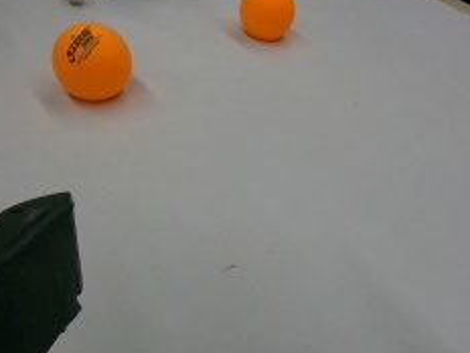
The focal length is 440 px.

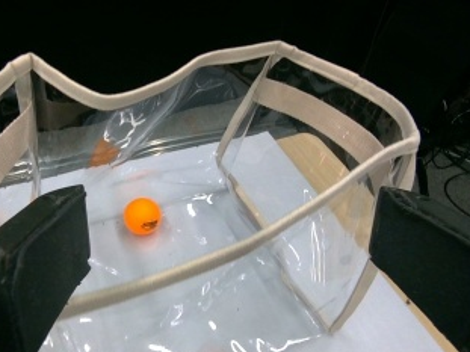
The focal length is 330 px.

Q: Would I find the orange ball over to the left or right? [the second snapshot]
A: Left
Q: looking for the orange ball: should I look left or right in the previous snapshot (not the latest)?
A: Left
